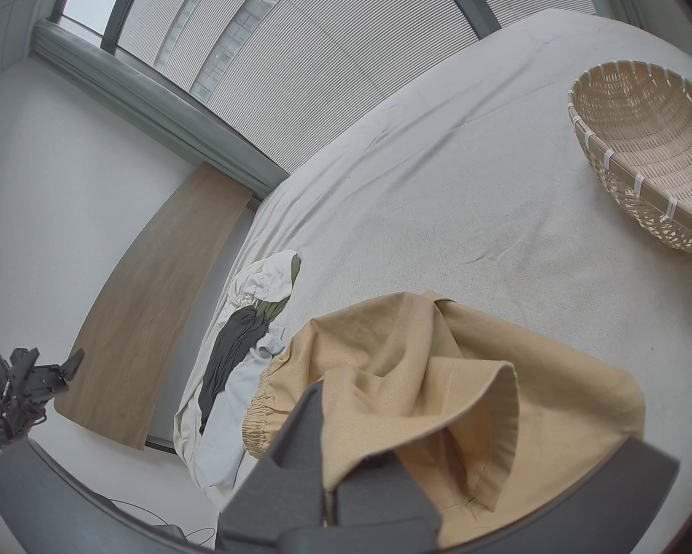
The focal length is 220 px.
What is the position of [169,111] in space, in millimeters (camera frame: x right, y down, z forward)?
(-943, -900, 772)

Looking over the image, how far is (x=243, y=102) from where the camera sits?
0.93m

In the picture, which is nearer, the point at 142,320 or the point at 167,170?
the point at 142,320

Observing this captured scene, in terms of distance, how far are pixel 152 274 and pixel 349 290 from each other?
0.93 meters

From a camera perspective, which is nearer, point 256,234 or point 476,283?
point 476,283

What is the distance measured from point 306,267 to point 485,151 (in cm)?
42.7

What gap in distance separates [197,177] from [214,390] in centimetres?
119.2

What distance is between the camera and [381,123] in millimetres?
660

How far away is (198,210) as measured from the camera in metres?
1.00

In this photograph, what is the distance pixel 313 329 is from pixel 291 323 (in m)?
0.16

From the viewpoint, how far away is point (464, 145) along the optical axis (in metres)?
0.34

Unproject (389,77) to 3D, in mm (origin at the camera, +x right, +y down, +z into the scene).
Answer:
(229, -950, 809)

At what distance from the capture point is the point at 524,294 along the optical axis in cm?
18.4

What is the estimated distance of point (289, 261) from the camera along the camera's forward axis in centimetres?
53.9

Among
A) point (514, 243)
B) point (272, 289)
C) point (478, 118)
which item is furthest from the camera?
point (272, 289)

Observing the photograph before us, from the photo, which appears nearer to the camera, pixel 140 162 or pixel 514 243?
pixel 514 243

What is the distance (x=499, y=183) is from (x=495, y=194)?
0.070 ft

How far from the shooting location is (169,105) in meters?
0.75

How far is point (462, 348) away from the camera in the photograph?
6.93 inches

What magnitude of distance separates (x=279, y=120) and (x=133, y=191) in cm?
89.3

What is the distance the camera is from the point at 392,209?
390 millimetres

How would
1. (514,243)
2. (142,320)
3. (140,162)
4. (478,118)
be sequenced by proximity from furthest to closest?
(140,162) > (142,320) > (478,118) > (514,243)

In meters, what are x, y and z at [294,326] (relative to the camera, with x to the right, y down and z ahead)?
(-0.102, 0.100, 0.426)
